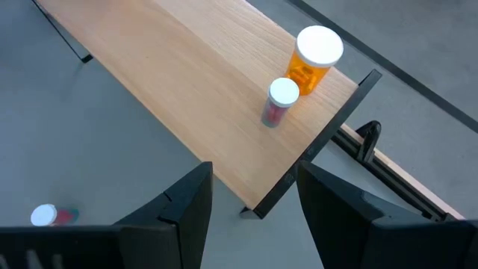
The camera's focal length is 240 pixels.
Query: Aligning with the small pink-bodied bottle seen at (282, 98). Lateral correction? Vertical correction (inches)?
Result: 1.1 in right and 0.4 in up
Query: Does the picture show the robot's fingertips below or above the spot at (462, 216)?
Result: above
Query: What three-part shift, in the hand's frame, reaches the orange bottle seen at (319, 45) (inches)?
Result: 2.6 in right, 2.1 in up and 5.7 in forward
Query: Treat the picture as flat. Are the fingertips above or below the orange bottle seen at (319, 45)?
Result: below
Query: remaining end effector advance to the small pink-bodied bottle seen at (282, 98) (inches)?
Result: 4.4 in
